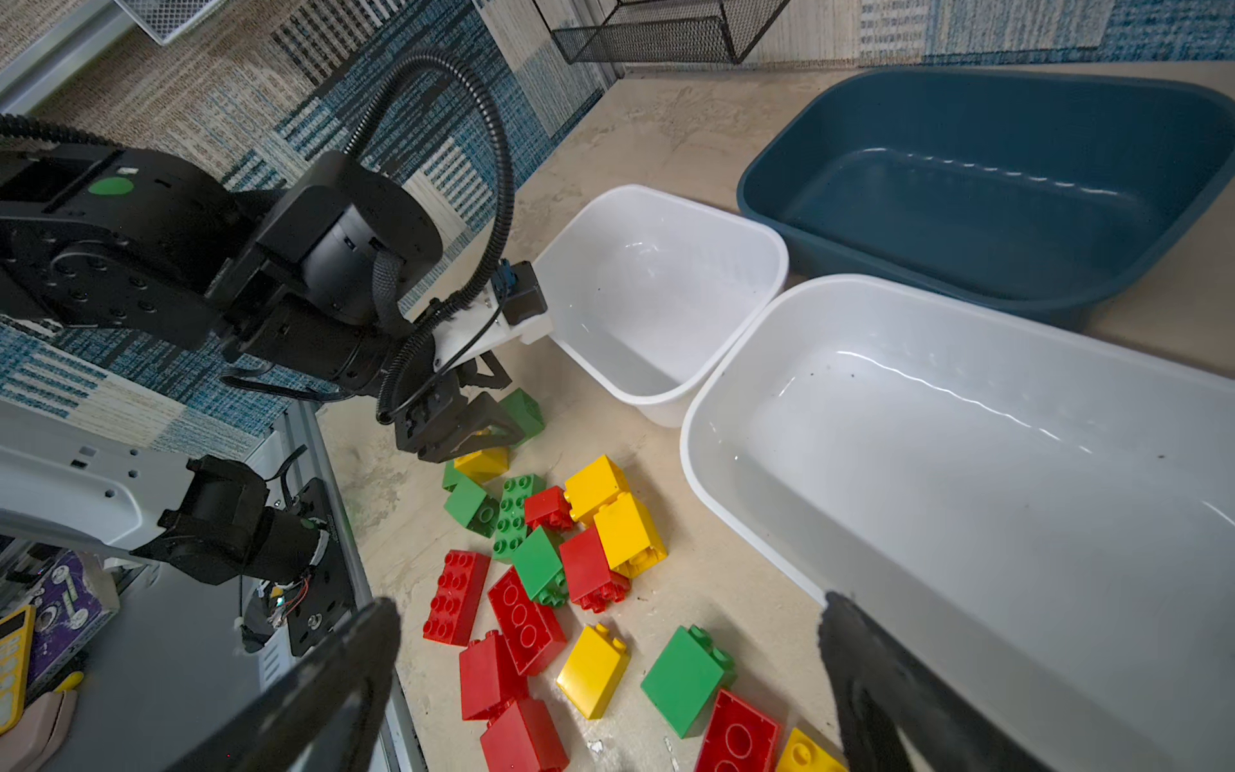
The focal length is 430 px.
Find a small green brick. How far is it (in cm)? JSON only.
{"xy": [521, 406], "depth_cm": 40.1}
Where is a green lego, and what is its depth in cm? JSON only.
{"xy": [692, 668], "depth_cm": 23.8}
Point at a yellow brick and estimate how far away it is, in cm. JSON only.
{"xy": [598, 661], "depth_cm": 27.8}
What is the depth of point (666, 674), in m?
0.242
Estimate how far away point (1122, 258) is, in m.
0.261
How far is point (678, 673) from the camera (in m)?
0.240
